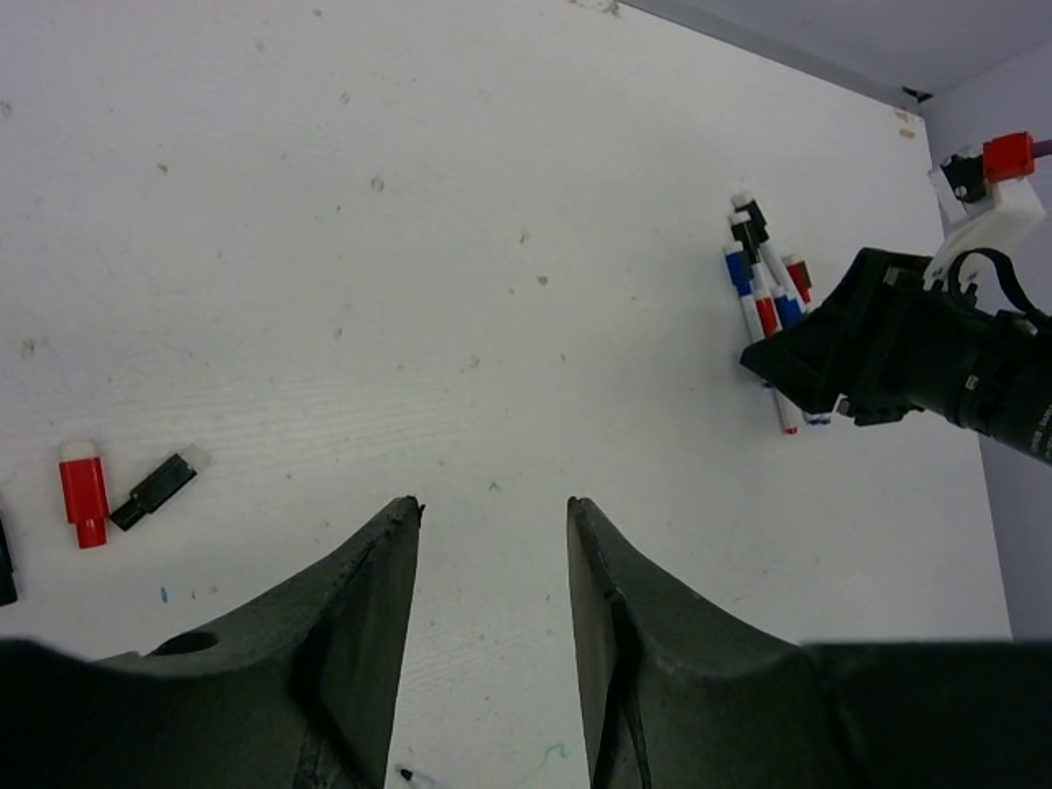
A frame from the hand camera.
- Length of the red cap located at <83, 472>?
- Probably 1.6 inches.
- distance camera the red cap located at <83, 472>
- Somewhere near 9.4 inches.
